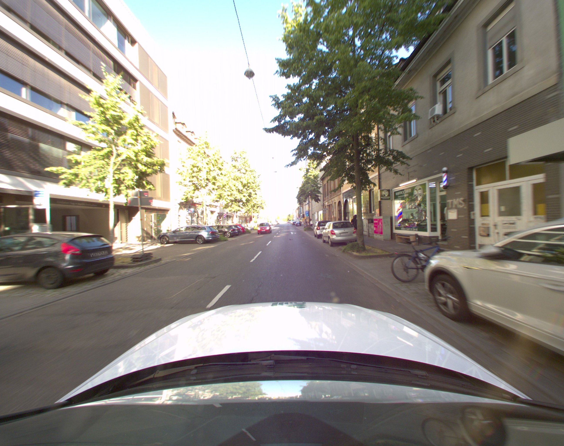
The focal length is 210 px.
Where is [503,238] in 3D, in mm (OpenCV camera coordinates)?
(2563, 196, 2491)

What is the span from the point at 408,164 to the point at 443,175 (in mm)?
1524

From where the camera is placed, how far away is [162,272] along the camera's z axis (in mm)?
7142

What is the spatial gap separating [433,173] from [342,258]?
5618mm

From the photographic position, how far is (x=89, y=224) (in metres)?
18.0

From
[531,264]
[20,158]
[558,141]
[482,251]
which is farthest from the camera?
[20,158]

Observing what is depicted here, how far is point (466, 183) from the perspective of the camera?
305 inches

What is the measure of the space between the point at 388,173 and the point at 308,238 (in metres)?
8.34

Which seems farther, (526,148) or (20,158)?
(20,158)

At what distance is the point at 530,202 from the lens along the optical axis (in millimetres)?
5982

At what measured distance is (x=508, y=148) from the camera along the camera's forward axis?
193 inches

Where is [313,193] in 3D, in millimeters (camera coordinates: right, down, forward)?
(4045, -4101, 31101)

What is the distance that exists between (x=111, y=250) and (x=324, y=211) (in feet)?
94.1

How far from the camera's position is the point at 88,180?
9.11 metres

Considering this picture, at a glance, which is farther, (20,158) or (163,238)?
(163,238)

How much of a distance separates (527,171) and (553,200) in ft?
3.88

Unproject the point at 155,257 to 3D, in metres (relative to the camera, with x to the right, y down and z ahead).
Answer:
(-5.94, 1.61, 9.57)

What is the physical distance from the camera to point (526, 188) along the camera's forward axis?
6067 millimetres

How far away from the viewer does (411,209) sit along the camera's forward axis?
19.6m

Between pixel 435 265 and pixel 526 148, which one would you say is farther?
pixel 526 148

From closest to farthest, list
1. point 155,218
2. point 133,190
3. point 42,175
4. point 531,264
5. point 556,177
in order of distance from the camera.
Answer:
point 531,264 → point 556,177 → point 133,190 → point 42,175 → point 155,218

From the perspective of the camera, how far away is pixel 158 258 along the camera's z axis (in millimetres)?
9260

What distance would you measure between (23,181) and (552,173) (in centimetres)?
1955
